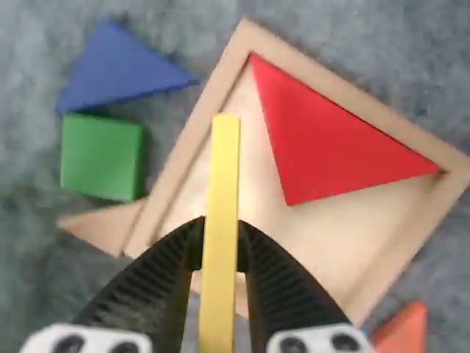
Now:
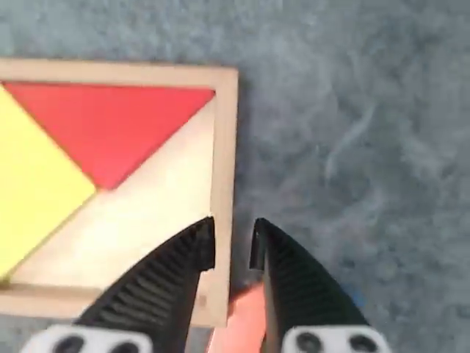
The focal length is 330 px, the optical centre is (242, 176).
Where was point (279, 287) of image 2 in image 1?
on the gripper
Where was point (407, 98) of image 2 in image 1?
out of view
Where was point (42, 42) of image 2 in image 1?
[362, 60]
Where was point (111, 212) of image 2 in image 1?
[366, 247]
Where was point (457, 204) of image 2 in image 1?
out of view
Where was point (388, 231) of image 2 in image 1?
out of view
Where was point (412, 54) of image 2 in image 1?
out of view
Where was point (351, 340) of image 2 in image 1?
on the gripper
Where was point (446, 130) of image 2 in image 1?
out of view
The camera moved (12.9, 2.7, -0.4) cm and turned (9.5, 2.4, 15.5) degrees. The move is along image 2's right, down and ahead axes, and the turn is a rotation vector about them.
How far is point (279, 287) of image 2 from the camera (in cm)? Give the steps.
Same point in image 1: it moves with the camera, so can't triangulate
Estimated depth ≈ 9.3 cm
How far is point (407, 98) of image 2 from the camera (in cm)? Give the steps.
Same point in image 1: out of view, so can't triangulate
Estimated depth ≈ 16.5 cm
